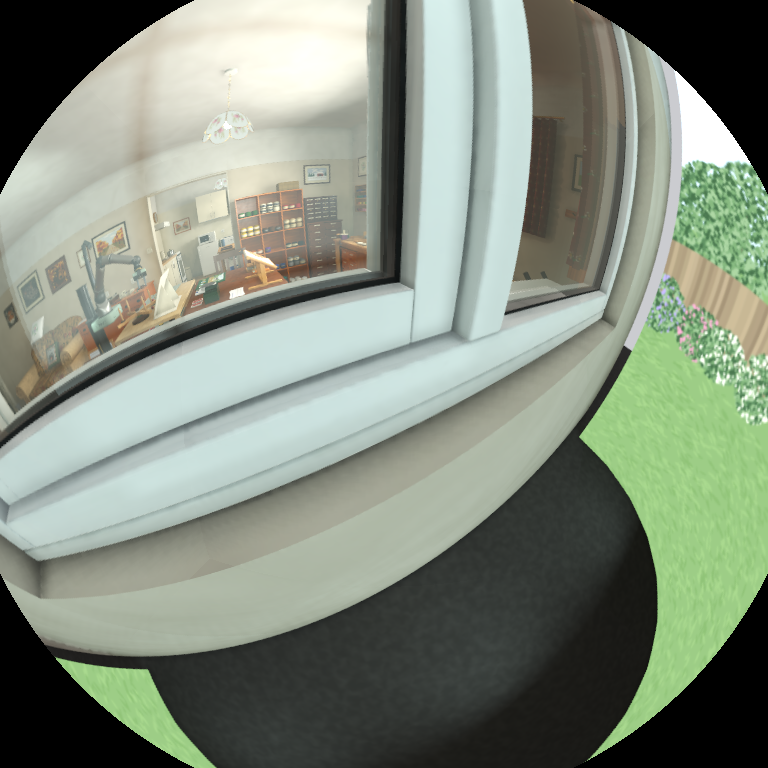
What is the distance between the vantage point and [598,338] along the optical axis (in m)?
0.427

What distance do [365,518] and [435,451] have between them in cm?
8.6

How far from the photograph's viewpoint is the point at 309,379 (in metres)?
0.176

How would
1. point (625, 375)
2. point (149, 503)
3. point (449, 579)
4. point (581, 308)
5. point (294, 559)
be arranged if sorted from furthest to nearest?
point (625, 375) > point (449, 579) > point (581, 308) > point (294, 559) > point (149, 503)

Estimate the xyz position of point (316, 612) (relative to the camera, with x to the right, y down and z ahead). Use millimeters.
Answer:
(-193, 653, 515)

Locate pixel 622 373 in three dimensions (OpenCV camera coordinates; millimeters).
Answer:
(1523, -67, 1150)

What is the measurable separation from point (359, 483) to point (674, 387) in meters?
1.802

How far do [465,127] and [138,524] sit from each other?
39.4 cm

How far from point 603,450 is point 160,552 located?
2214 mm

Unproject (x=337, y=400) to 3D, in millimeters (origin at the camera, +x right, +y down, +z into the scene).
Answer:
(-31, 11, 171)

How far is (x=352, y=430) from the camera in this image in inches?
7.79

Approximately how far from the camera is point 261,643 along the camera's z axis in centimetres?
63.5

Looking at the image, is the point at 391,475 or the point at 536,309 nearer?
the point at 391,475

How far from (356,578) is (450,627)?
89.3cm

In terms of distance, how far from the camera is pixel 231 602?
0.598 feet

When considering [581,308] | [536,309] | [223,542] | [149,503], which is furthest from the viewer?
[581,308]

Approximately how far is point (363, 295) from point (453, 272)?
77 mm

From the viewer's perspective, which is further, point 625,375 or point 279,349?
point 625,375

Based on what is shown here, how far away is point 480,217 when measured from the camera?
0.505 ft

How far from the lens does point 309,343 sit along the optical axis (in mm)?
157

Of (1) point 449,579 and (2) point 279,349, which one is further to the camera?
(1) point 449,579

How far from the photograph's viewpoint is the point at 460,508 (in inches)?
16.46

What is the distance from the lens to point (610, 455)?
1.311 metres
